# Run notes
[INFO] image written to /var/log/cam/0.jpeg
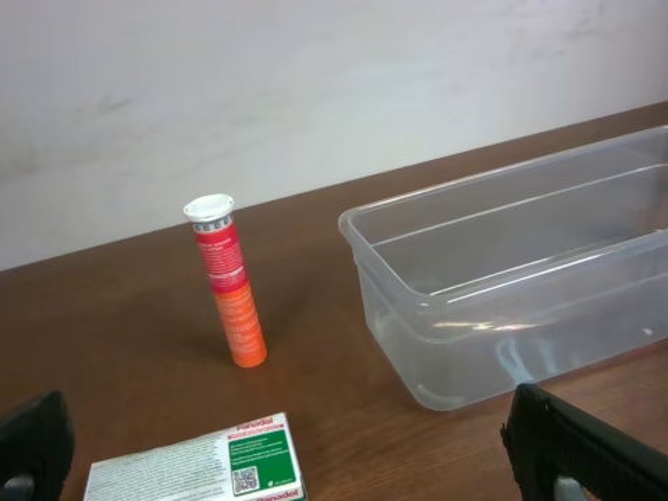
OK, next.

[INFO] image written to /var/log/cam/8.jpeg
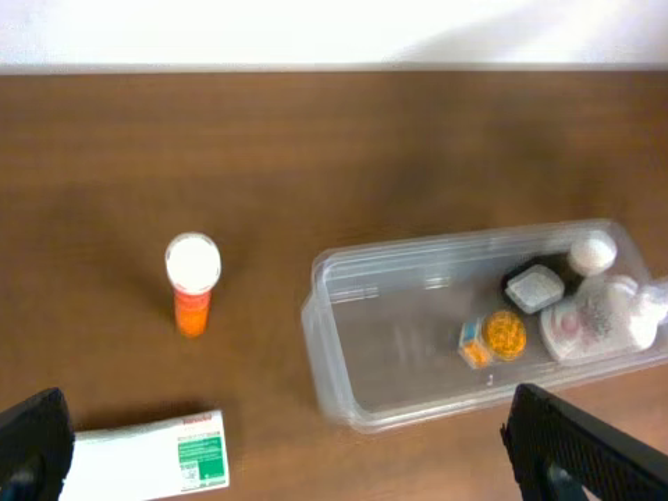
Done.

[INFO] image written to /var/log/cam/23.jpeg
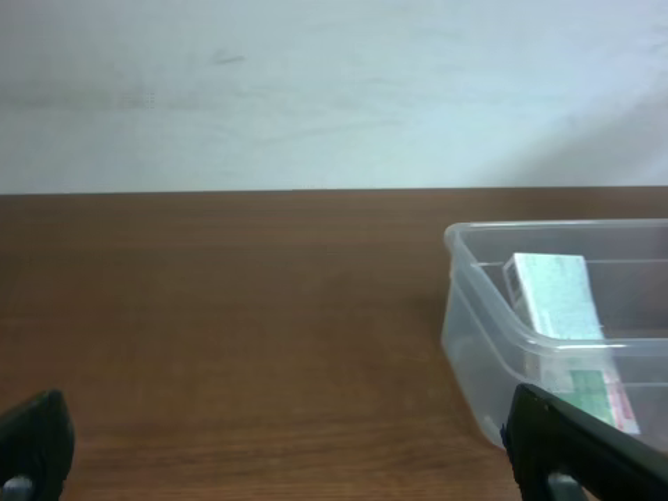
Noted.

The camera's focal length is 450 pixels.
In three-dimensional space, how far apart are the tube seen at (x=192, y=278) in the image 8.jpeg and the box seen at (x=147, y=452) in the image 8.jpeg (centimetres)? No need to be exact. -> 15 cm.
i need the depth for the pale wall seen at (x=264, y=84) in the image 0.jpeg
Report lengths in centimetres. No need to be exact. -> 57 cm.
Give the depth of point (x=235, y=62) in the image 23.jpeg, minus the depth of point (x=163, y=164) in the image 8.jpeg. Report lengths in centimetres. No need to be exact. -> 9 cm.
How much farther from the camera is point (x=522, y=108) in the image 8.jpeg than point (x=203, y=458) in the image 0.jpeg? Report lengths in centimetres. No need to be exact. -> 40 cm.
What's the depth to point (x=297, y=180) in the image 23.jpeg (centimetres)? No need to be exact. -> 63 cm.
